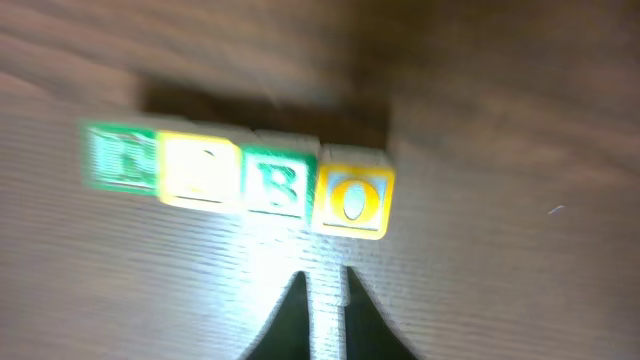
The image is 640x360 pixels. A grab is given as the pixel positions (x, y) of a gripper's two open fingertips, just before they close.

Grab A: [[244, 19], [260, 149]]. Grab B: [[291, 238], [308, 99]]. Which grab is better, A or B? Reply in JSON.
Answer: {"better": "B", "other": "finger_hits_object"}

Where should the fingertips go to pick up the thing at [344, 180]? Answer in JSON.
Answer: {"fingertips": [[247, 217], [259, 107]]}

